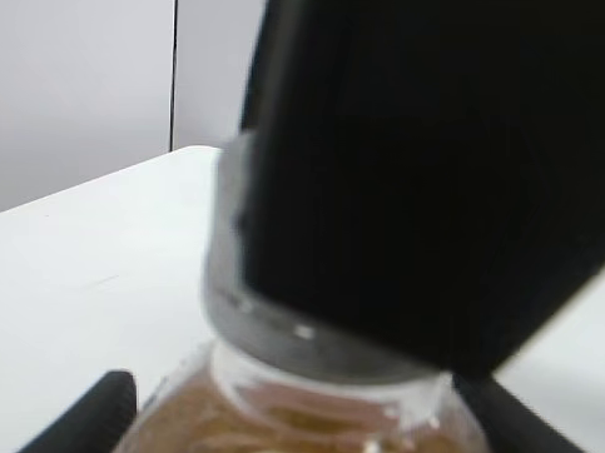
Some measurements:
Camera distance of the spot at [593, 366] in centimetres? -> 41.1
Which one is closer to the lens, the spot at [73, 381] or the spot at [170, 239], in this image? -> spot at [73, 381]
Order the spot at [43, 9] and the spot at [104, 293] by distance to the camera: which is closest? -> spot at [104, 293]
How far does the camera sit from the spot at [129, 368] in centimetres? -> 34.4
Estimate the distance from the camera to the spot at [497, 437]. Report lengths in centimetres. -> 9.5
